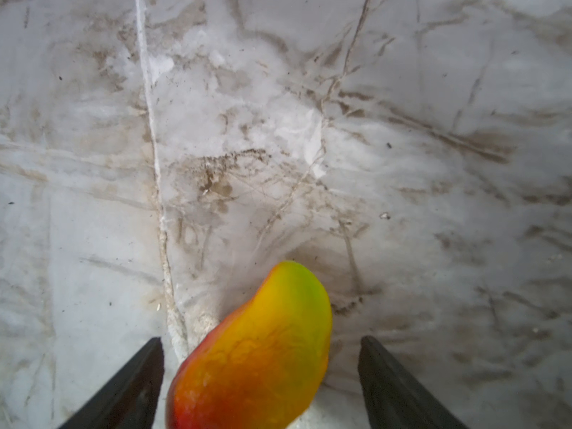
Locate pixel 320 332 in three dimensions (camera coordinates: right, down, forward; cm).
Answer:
(1.1, 3.9, 8.6)

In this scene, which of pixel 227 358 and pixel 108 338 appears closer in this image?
pixel 227 358

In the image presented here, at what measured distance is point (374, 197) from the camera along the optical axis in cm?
11.9

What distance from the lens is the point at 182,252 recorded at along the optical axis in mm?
127

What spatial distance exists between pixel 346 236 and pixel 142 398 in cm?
9.9

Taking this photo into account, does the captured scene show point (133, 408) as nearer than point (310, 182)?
Yes

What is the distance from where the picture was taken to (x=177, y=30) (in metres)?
0.143

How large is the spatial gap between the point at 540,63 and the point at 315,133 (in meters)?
0.099

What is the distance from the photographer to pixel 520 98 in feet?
0.380

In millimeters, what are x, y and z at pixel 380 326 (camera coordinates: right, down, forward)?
(41, 47, 112)

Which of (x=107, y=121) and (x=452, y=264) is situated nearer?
(x=452, y=264)

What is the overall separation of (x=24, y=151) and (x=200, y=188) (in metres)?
0.140

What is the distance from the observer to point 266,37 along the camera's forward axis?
0.135 metres

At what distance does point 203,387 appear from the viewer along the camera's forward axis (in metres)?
0.080

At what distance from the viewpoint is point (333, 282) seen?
0.117 meters

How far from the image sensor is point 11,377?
0.434 ft

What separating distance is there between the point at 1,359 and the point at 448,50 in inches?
11.86

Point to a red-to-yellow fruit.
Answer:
[250, 356]
